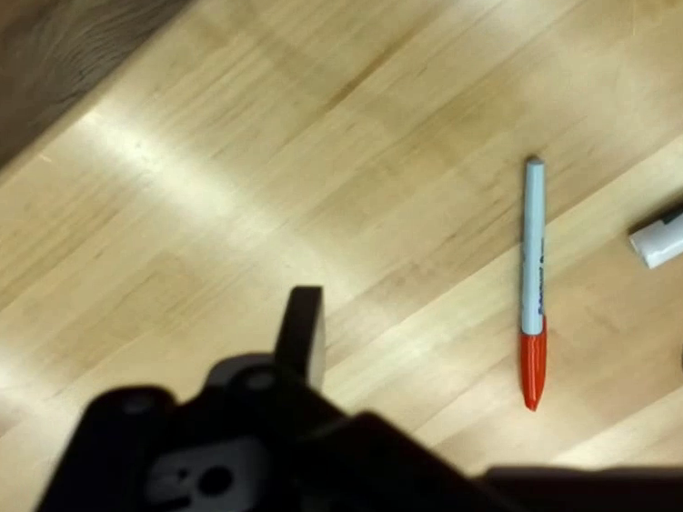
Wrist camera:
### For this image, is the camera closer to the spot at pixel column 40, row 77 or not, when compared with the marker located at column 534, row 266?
Nope

